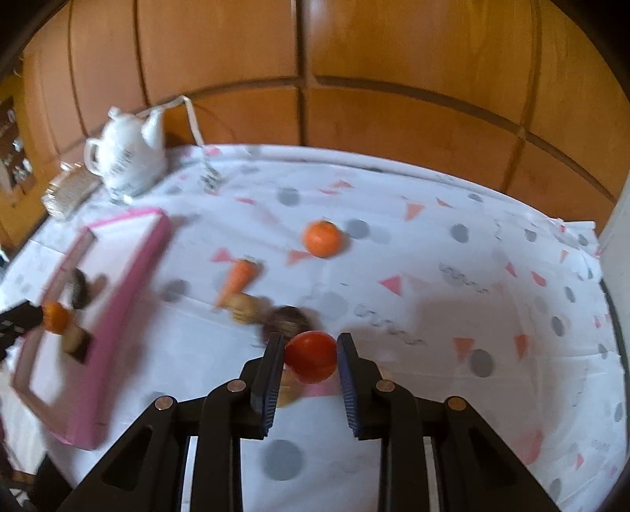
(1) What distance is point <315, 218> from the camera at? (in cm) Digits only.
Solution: 29.6
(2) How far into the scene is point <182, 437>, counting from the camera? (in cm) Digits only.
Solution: 6.2
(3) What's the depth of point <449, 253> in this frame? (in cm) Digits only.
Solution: 26.2
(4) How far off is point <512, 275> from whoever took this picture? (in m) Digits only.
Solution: 0.237
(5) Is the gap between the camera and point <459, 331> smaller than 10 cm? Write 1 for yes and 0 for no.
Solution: 0
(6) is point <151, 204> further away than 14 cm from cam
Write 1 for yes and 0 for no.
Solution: 1
